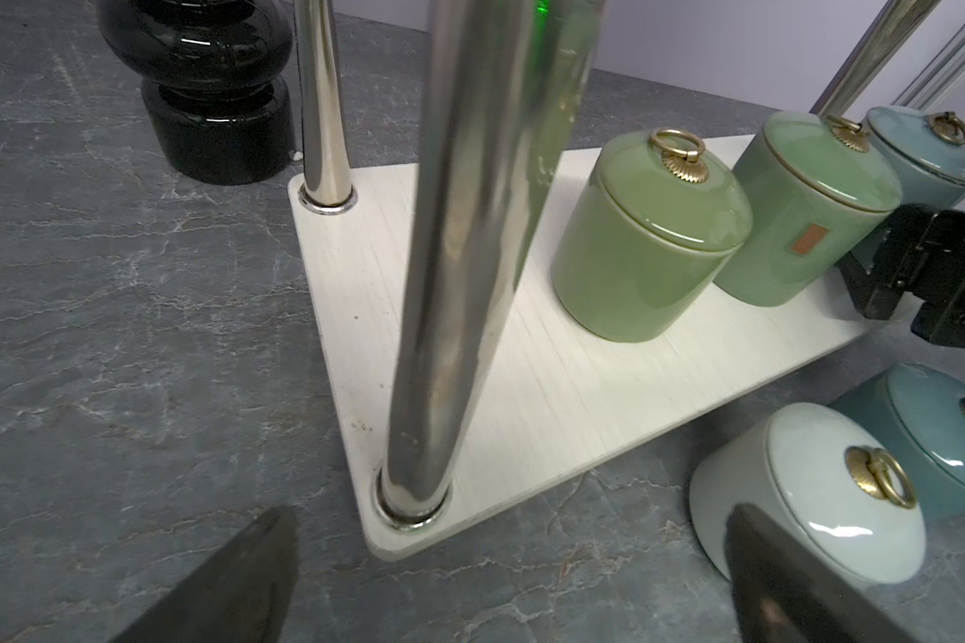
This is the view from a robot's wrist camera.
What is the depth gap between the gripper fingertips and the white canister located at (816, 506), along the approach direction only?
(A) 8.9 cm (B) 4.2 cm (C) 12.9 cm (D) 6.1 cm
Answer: D
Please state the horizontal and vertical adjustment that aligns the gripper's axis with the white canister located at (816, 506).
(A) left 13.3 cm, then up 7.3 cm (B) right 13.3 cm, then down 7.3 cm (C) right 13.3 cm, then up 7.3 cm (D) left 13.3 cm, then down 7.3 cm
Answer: B
